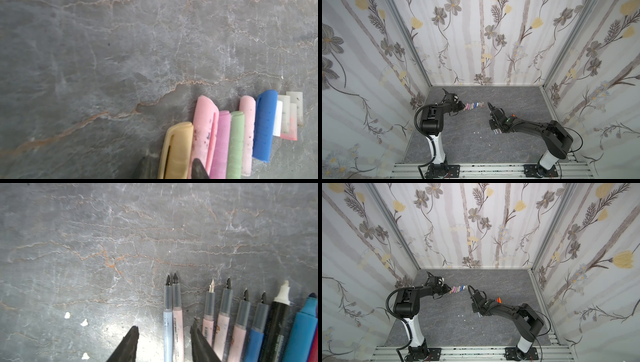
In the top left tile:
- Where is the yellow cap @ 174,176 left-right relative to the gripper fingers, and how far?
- right: 4 millimetres
